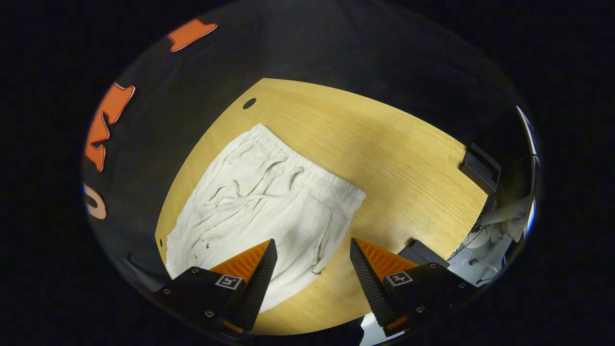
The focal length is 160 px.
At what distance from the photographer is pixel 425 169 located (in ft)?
0.572

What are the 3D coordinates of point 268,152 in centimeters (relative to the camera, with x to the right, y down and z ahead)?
(-7.6, -5.2, 28.1)

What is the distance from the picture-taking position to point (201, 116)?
16.55 inches

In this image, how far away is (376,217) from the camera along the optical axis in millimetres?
179

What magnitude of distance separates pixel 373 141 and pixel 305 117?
15.5 cm

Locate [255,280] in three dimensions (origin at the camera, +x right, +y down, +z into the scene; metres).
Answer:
(-0.036, 0.080, 0.077)

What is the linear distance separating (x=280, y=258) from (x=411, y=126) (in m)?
0.314

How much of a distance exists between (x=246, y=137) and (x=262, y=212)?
19.7 centimetres

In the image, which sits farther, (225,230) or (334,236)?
(225,230)

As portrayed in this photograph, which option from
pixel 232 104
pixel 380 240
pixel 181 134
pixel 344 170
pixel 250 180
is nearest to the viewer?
pixel 380 240

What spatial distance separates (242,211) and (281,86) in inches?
16.78

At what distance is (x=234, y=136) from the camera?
14.53 inches

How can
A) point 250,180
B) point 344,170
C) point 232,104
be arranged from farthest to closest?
point 232,104, point 250,180, point 344,170

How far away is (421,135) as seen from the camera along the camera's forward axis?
0.634 ft

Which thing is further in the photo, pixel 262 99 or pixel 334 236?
pixel 262 99

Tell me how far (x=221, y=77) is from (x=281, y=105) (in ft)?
0.944

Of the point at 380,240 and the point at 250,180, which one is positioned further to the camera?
the point at 250,180

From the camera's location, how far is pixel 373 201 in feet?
0.623

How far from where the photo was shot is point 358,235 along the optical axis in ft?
0.586

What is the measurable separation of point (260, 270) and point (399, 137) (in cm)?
26.4

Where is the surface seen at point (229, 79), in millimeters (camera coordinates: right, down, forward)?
(-281, -396, 388)

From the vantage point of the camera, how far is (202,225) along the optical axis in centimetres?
27.8

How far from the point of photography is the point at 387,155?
0.206 meters
